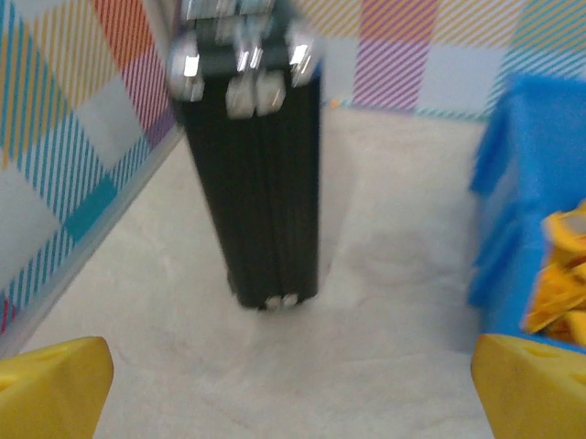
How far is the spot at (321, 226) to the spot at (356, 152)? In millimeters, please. 125
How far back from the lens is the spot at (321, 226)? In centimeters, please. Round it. 35
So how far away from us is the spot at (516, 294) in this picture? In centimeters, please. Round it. 20
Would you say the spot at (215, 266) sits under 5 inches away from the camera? no
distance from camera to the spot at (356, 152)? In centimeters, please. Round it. 43
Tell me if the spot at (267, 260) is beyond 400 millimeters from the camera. no
